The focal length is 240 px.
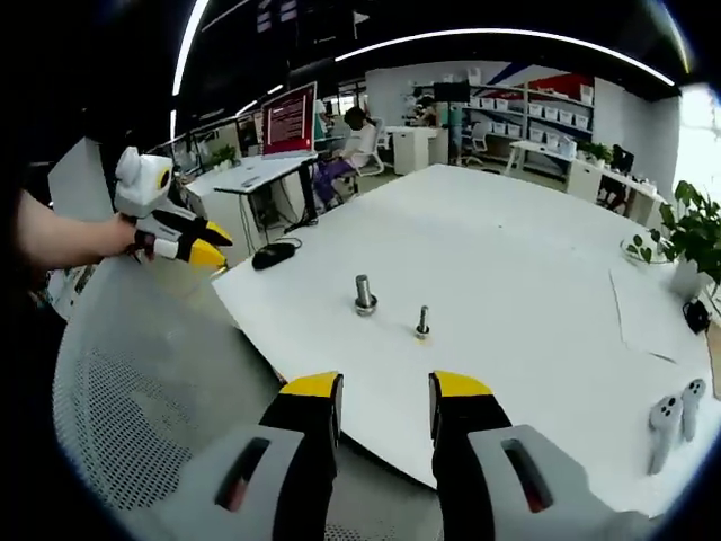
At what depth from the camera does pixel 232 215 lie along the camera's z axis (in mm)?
1805

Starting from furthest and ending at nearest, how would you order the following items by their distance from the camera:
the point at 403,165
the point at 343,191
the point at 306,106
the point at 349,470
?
1. the point at 403,165
2. the point at 343,191
3. the point at 306,106
4. the point at 349,470

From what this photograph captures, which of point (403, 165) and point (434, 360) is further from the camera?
point (403, 165)

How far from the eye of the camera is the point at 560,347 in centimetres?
26.8

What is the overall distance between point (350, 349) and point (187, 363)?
0.305m

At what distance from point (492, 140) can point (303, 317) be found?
5799mm

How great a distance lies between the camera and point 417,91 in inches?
181.85

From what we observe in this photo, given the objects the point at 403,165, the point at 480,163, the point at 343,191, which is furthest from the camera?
the point at 480,163

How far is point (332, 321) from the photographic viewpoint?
1.212 feet

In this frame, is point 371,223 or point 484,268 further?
point 371,223

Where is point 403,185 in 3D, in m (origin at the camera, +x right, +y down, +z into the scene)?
(0.110, -0.328, 0.888)

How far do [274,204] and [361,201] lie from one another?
204.4cm

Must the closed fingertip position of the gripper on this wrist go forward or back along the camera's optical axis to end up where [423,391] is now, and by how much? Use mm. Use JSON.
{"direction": "forward", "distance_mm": 134}

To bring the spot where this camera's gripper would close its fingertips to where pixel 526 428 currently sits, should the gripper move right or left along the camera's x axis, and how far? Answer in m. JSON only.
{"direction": "right", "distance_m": 0.036}

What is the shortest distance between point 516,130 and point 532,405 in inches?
225.76

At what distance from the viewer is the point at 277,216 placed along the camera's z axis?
8.135 feet

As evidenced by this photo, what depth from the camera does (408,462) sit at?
19.0 centimetres

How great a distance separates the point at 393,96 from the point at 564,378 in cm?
640.9

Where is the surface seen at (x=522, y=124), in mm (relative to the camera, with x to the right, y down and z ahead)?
(3212, -3176, 3776)

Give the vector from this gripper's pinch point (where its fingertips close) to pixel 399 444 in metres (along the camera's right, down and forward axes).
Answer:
(0.015, 0.138, 0.082)

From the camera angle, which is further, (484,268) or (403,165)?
(403,165)

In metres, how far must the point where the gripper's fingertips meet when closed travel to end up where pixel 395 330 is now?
0.220

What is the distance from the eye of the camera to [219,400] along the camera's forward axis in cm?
25.3

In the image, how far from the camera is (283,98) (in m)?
0.638

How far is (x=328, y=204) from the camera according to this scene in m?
2.422

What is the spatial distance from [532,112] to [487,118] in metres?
1.147

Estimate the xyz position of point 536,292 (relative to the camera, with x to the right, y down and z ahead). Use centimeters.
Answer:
(29.9, 4.3, 36.9)
